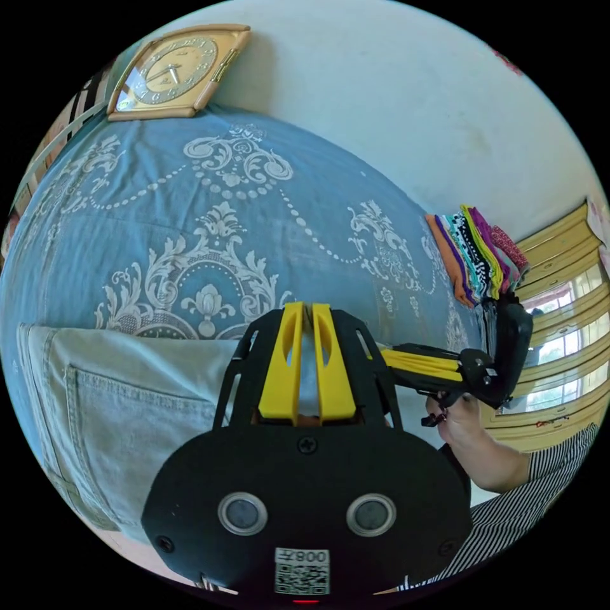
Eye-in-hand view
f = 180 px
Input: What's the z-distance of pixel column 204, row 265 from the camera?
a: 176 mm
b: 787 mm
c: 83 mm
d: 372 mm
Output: d
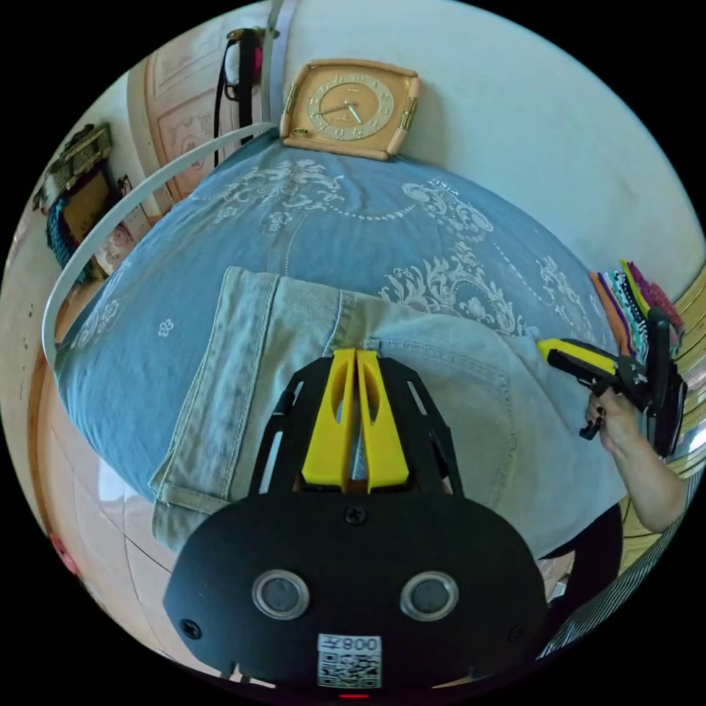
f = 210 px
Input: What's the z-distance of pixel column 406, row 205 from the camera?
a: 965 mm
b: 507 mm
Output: b
